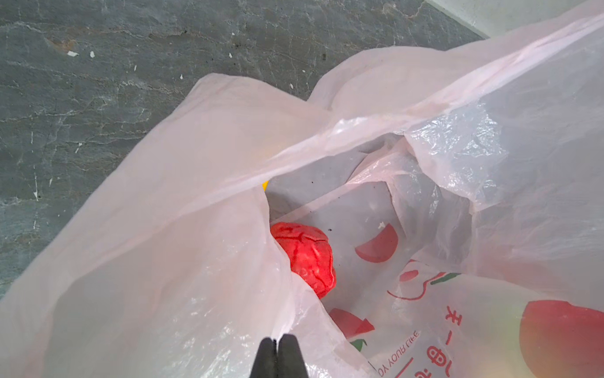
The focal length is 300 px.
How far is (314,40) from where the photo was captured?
36.3cm

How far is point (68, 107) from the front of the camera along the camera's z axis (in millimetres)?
224

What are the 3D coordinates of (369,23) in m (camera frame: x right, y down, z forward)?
(0.091, -0.213, 0.417)

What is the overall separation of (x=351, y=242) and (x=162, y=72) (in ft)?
0.823

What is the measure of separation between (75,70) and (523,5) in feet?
2.188

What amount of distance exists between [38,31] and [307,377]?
1.009 feet

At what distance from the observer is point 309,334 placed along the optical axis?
17.9 centimetres

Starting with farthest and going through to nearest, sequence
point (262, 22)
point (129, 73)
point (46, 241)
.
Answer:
point (262, 22) → point (129, 73) → point (46, 241)

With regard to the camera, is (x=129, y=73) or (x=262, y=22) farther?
(x=262, y=22)

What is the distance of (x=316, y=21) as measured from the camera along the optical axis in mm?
369

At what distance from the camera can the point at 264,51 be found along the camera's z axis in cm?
32.5

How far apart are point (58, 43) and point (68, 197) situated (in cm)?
12.0

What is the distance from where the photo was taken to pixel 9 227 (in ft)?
0.634

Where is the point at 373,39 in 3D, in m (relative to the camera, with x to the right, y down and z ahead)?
(0.096, -0.190, 0.414)

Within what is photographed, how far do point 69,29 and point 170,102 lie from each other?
95 millimetres

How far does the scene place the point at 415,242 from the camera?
0.360 meters

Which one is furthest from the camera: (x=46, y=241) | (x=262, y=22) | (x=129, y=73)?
(x=262, y=22)

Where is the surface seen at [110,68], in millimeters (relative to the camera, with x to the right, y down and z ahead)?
(-167, -98, 244)

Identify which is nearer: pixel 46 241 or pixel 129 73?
pixel 46 241

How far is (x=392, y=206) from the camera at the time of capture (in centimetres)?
37.3

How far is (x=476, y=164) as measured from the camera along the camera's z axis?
22.2 cm

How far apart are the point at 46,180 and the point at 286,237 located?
7.38 inches
